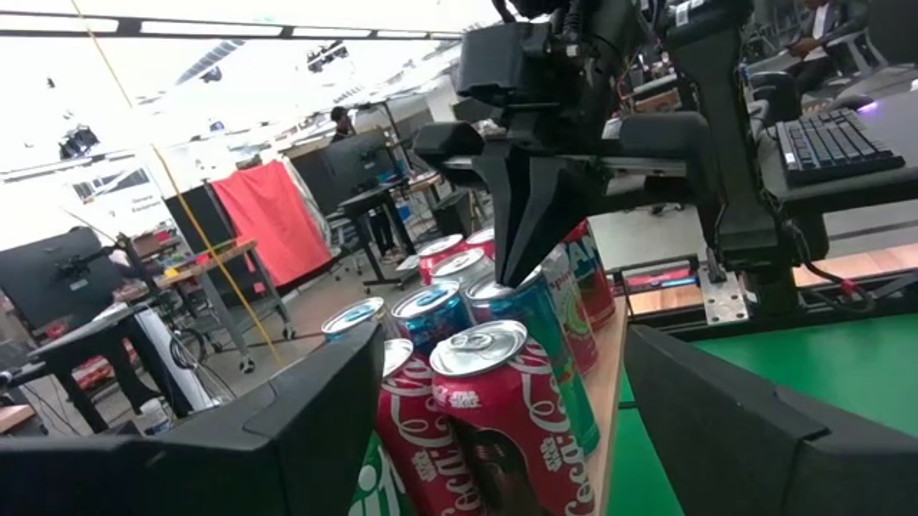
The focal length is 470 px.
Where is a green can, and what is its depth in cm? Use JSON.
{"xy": [521, 303], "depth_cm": 28.7}
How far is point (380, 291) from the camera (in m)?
4.307
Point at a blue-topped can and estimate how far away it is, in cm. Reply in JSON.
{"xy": [432, 316], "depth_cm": 30.5}
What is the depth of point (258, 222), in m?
4.829
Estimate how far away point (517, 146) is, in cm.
28.3
